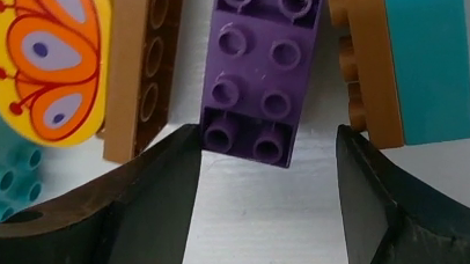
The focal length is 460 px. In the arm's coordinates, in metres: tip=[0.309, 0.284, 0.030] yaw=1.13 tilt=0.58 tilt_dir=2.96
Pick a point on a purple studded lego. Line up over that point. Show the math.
Purple studded lego: pixel (267, 4)
Spot straight below the gripper: (266, 137)
Gap right in the image ≈ 0.002 m
Gap up in the image ≈ 0.044 m
Image right, in the arm's axes = (cos(yaw), sin(yaw)) = (cos(1.13), sin(1.13)) = (0.427, 0.904)
Image up, in the arm's axes = (-sin(yaw), cos(yaw)) = (-0.904, 0.427)
Move = gap right × image right + gap up × image up = 0.002 × (0.427, 0.904) + 0.044 × (-0.904, 0.427) = (-0.039, 0.021) m
Target = tip + move = (0.309, 0.284) + (-0.039, 0.021) = (0.270, 0.305) m
Length of the move = √((-0.039)² + 0.021²) = 0.044 m
Already lined up (within 0.02 m)? 0.044 ≥ 0.02, so no
